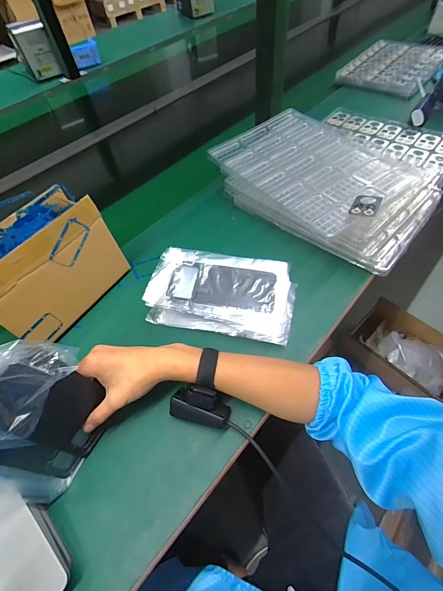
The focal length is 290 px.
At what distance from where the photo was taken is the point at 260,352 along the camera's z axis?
1.385 ft

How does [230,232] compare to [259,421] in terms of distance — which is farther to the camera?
[230,232]

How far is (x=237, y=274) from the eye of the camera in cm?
44.6

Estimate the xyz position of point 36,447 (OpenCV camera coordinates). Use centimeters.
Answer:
(-18.8, 15.4, 29.9)

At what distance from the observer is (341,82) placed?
2.730 feet

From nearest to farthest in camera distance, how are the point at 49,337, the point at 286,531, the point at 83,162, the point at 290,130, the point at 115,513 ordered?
1. the point at 115,513
2. the point at 49,337
3. the point at 286,531
4. the point at 290,130
5. the point at 83,162

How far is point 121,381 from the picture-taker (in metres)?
0.335

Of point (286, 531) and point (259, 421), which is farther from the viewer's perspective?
point (286, 531)

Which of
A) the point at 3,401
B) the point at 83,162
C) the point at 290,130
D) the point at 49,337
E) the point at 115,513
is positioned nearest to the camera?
the point at 3,401

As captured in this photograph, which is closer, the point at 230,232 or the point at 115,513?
the point at 115,513

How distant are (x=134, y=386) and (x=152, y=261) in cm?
25.9

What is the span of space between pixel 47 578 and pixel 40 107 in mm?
1404

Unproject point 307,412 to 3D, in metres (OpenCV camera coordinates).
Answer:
(0.097, 0.132, 0.332)

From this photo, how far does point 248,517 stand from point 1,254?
0.938 m

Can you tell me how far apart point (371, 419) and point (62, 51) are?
4.621 feet

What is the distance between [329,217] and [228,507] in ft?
2.923

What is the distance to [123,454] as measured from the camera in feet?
1.180

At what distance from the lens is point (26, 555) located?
281 millimetres

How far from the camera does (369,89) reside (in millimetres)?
810

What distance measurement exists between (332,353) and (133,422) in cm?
82.8

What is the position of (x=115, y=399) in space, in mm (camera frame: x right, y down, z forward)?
(-120, 118, 333)

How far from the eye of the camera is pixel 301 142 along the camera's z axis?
56.8 cm

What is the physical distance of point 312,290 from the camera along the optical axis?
48.2 centimetres
